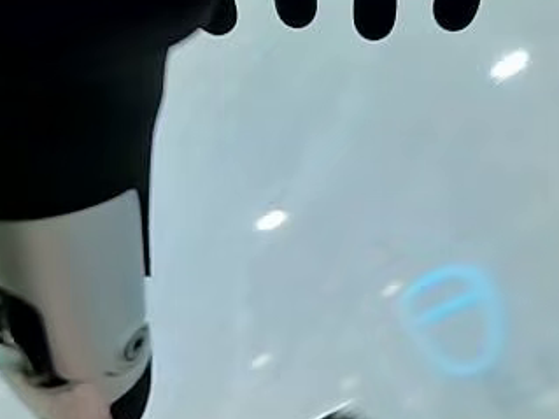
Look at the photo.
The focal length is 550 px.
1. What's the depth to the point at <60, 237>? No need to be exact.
Around 6 cm.
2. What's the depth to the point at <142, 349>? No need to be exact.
Around 8 cm.
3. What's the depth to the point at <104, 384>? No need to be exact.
Around 8 cm.
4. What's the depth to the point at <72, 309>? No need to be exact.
Around 7 cm.
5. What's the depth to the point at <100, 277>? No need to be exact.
Around 7 cm.
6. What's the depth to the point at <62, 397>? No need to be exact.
Around 8 cm.
